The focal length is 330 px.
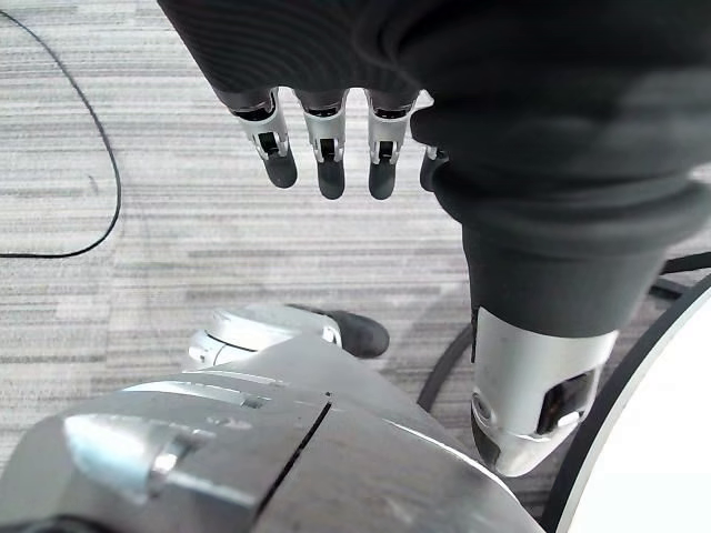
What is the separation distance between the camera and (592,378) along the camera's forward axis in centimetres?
7.0

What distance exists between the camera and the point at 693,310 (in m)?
0.225

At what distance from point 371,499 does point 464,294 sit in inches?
21.36

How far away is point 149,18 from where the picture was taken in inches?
24.45

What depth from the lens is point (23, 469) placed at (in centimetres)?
8.2

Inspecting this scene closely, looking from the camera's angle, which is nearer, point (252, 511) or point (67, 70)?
point (252, 511)

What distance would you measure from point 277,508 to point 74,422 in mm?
62

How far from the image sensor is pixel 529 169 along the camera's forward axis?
0.050 m

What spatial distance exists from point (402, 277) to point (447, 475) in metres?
0.501

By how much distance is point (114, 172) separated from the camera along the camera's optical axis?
0.579 metres

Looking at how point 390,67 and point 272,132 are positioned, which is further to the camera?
point 272,132

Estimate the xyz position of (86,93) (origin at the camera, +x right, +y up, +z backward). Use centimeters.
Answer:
(-49.7, 32.6, -59.4)

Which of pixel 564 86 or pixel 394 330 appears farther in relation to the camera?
pixel 394 330

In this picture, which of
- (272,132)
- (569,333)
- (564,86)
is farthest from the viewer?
(272,132)

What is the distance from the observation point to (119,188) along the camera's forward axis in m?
0.576

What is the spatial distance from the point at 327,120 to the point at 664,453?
0.276 m

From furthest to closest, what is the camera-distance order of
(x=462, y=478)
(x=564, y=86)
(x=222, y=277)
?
(x=222, y=277), (x=462, y=478), (x=564, y=86)

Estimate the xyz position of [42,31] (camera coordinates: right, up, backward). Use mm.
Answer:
(-602, 458, -608)

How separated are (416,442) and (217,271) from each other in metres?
0.541

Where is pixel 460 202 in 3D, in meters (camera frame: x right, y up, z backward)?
(0.018, 0.014, -0.064)

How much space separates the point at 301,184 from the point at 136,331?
366 millimetres

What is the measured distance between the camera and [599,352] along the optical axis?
66 millimetres

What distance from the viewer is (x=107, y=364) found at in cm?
53.6
